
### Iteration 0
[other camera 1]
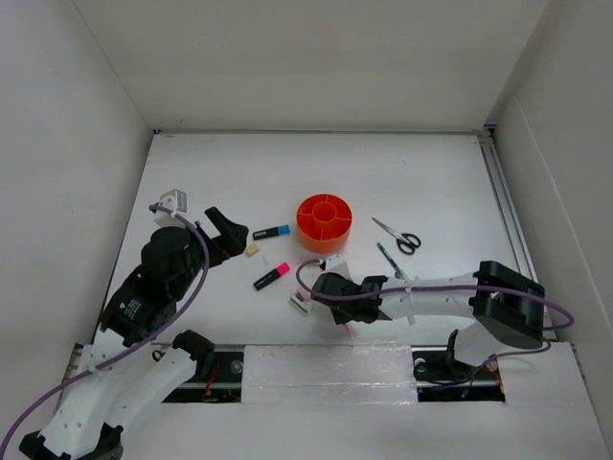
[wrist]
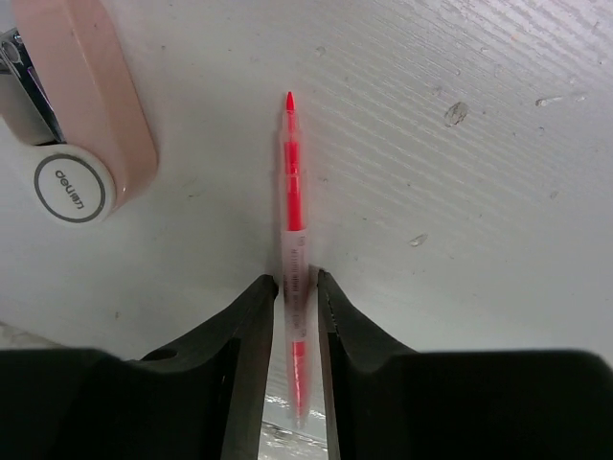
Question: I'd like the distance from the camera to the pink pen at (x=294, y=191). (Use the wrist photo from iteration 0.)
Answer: The camera is 13.3 centimeters from the pink pen at (x=294, y=191).


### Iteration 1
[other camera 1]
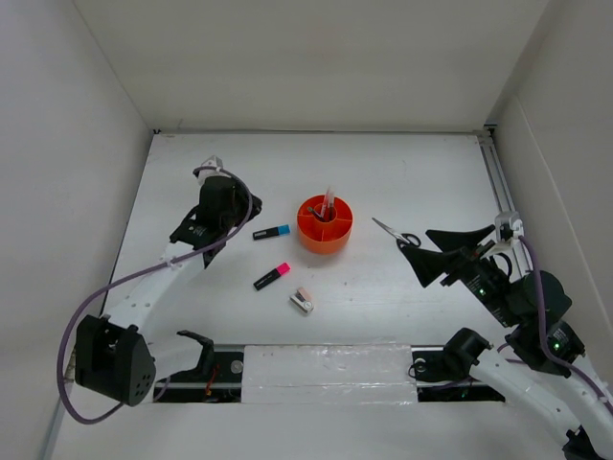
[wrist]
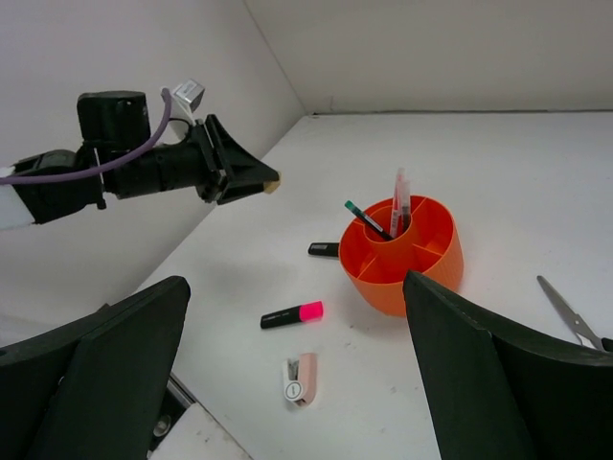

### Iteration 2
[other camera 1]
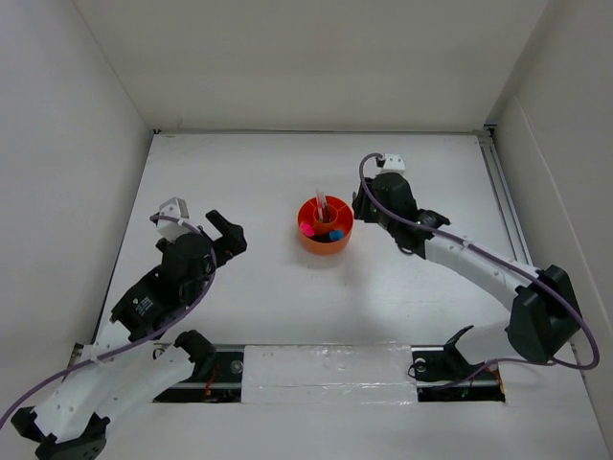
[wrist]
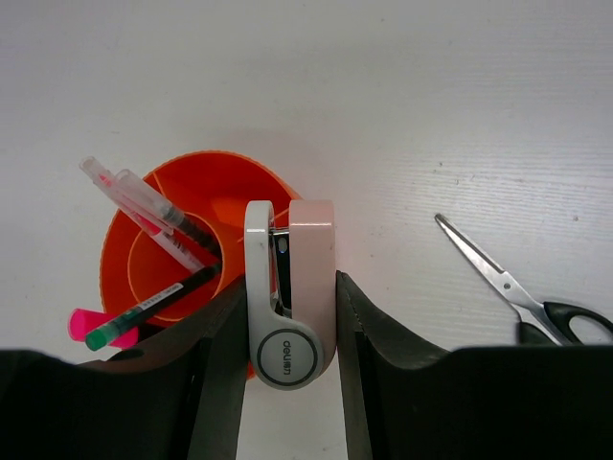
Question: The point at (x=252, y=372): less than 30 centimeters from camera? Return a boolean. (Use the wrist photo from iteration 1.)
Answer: false

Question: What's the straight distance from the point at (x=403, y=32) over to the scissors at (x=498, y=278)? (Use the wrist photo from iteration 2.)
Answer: About 22.0 centimeters, straight-line.

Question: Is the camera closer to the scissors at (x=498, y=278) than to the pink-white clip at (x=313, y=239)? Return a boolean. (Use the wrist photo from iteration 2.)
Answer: false

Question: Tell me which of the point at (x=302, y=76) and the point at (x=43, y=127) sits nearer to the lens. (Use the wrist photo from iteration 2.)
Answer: Closer: the point at (x=302, y=76)

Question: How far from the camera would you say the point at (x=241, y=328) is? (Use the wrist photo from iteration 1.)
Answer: The point at (x=241, y=328) sits about 61.8 centimeters away.

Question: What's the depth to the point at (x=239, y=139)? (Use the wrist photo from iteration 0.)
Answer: Looks like 12.8 centimeters.

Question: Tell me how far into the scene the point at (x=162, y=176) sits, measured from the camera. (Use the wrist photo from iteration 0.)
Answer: 13.5 centimeters.

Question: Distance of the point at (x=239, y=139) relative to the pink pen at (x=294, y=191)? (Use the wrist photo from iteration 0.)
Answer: approx 2.6 centimeters

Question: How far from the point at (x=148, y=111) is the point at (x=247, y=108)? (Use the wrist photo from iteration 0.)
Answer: That's roughly 3.3 centimeters.

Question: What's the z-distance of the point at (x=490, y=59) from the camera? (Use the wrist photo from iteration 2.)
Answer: About 30.4 centimeters.

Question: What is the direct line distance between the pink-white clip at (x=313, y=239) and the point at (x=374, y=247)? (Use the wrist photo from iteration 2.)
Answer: Best guess: 18.6 centimeters.

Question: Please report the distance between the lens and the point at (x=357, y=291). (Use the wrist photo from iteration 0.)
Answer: I'd say 15.1 centimeters.

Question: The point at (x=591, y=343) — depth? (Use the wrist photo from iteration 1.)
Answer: The point at (x=591, y=343) sits about 38.1 centimeters away.

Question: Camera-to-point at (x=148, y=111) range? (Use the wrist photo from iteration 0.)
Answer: Its depth is about 12.5 centimeters.

